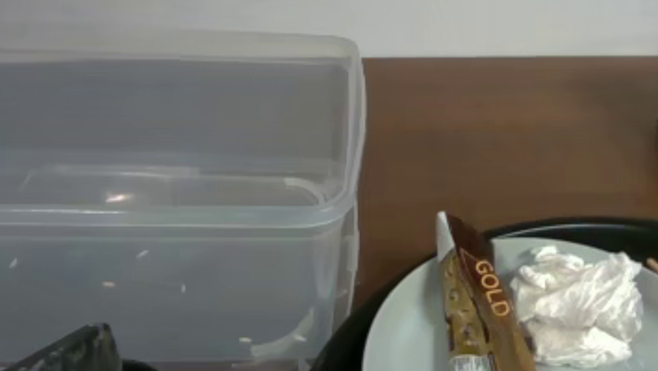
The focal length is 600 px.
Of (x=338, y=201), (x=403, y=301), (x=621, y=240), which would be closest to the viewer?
(x=338, y=201)

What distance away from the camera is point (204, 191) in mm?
421

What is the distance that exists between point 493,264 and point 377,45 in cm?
35.0

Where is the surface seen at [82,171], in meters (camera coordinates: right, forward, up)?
(-0.166, 0.440, 0.011)

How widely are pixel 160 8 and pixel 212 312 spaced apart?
1.319 ft

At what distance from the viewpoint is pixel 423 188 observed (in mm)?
432

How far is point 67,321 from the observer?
10.66 inches

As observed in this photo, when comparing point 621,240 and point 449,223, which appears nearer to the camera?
point 449,223

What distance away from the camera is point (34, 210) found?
0.782 ft

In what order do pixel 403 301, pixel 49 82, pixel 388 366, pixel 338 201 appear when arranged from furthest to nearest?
pixel 49 82 → pixel 403 301 → pixel 388 366 → pixel 338 201

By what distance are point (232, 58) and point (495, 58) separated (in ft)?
1.12

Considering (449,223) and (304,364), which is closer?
(304,364)

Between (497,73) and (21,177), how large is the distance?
0.42m

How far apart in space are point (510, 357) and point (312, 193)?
185 mm

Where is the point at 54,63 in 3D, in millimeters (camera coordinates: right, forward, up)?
(-171, 404, 78)

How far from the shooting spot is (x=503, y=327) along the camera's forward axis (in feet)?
0.92

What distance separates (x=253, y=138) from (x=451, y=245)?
17.2 centimetres

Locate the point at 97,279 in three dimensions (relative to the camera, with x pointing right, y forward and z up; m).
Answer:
(-0.089, 0.255, -0.036)

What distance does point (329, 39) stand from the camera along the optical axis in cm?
37.9

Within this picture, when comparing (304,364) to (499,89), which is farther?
(499,89)

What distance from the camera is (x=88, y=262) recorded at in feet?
0.82

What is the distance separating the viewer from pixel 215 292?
0.26m

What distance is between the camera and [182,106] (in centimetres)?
41.3
